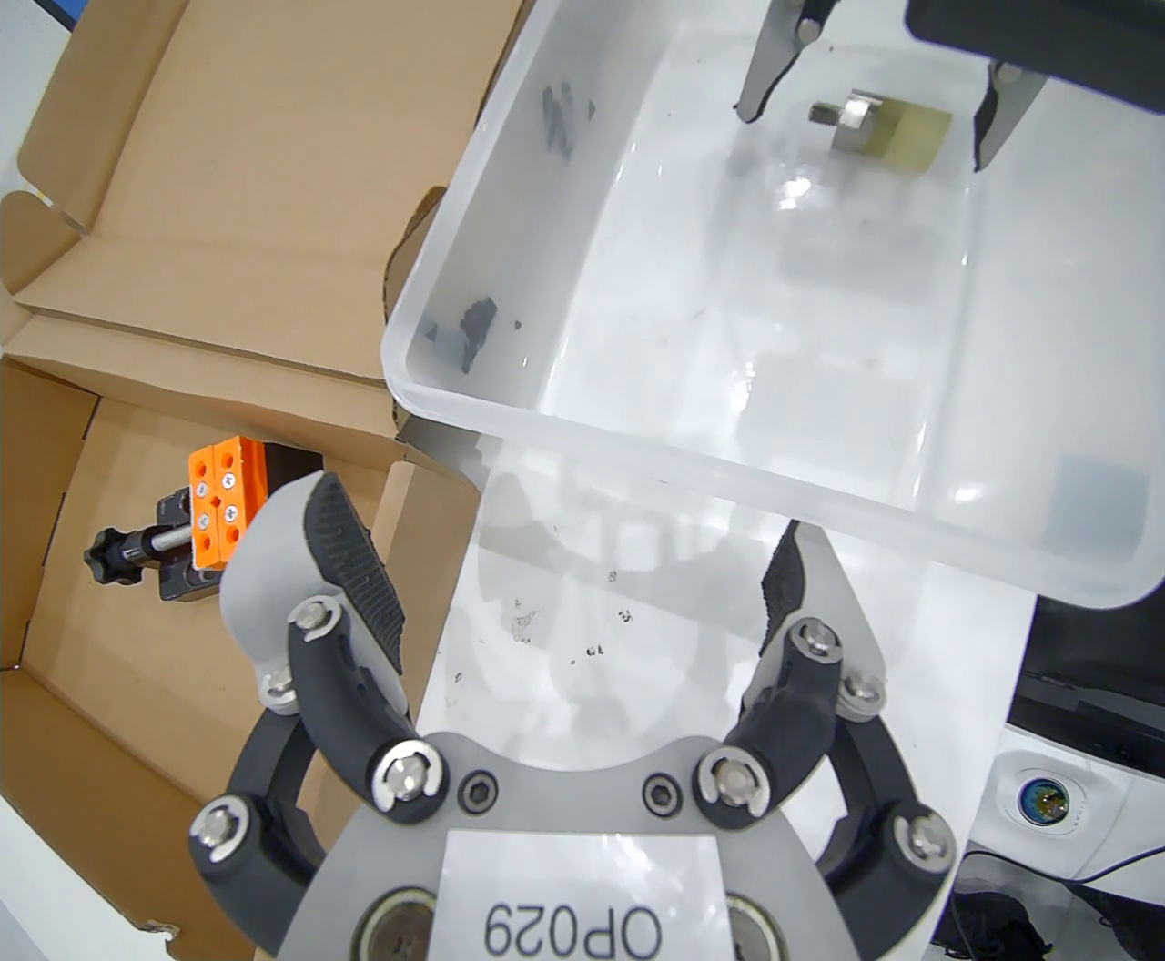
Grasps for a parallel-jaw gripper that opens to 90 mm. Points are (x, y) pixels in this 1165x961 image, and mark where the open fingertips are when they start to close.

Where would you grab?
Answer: [[790, 112], [955, 159]]

